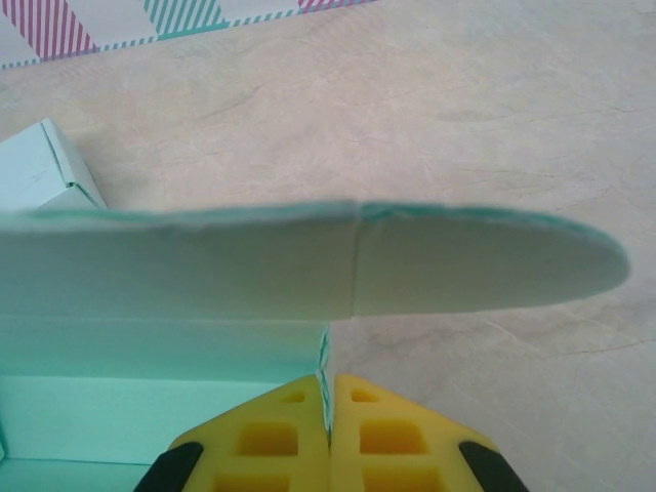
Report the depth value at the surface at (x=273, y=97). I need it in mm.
326 mm.
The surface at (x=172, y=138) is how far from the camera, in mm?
324 mm.
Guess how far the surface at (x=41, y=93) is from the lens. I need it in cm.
42.8 cm.
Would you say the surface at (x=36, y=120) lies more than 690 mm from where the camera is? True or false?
False.
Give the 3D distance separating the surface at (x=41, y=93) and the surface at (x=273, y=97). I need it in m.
0.284 m.
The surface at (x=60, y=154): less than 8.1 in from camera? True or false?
False.
